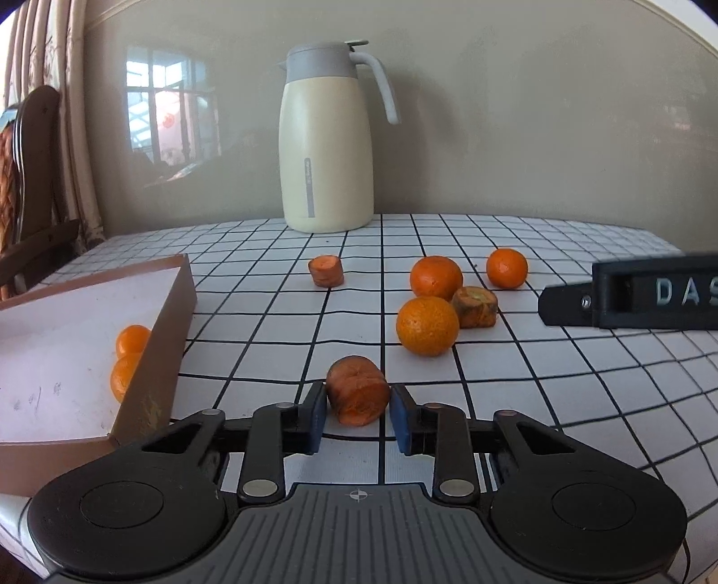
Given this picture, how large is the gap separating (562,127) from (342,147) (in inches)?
16.10

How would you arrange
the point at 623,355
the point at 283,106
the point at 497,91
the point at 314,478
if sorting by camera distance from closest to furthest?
the point at 314,478 < the point at 623,355 < the point at 283,106 < the point at 497,91

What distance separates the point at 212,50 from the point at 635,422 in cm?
74.3

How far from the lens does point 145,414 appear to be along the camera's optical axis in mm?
128

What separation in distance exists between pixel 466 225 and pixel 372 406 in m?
0.393

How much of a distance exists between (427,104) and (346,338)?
445 millimetres

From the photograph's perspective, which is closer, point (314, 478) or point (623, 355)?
point (314, 478)

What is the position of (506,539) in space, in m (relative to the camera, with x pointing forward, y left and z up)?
(0.044, -0.026, -0.039)

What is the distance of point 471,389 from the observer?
179mm

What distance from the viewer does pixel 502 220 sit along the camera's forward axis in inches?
19.38

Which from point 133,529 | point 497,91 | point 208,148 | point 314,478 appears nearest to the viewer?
point 133,529

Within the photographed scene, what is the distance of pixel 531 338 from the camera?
21.8 centimetres

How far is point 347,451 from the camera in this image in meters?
0.147

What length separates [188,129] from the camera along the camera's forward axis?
0.501 m

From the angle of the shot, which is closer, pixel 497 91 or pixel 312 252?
pixel 312 252

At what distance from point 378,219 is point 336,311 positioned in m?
0.278

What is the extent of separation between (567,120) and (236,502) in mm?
678

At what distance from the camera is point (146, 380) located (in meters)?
0.138

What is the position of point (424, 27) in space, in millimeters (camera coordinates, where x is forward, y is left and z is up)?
(399, -109, 468)

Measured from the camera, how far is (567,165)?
48.6 centimetres

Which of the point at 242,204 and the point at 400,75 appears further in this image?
the point at 242,204

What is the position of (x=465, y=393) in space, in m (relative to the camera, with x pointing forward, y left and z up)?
(0.177, -0.059, -0.046)

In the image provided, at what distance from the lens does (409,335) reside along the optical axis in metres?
0.199
